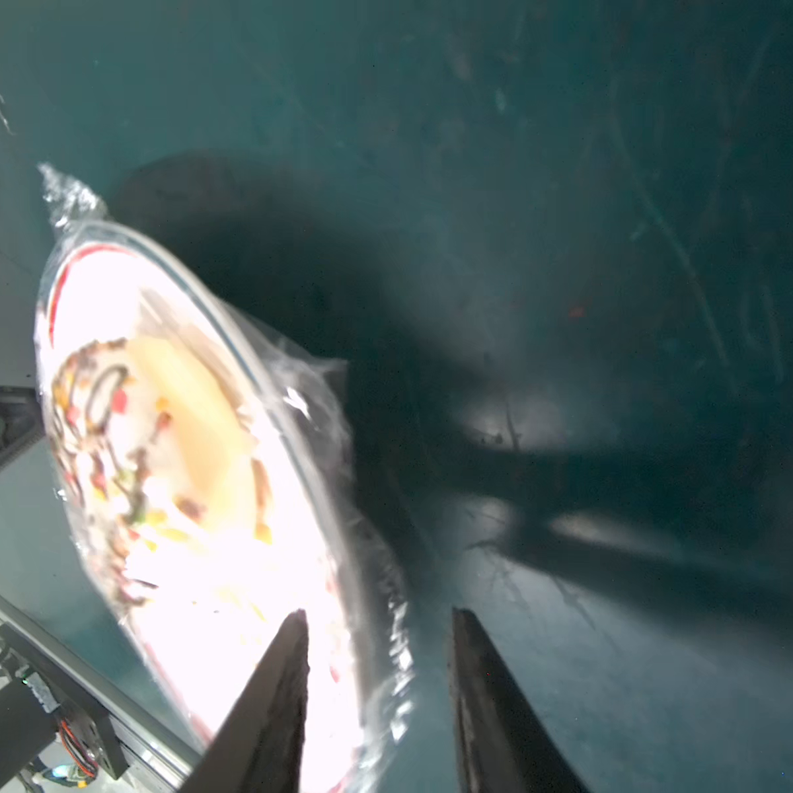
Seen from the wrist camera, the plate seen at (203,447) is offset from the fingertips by 1.7 in to the left.
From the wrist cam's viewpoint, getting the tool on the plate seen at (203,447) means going up.
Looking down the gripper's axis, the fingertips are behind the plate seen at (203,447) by 1.2 in.
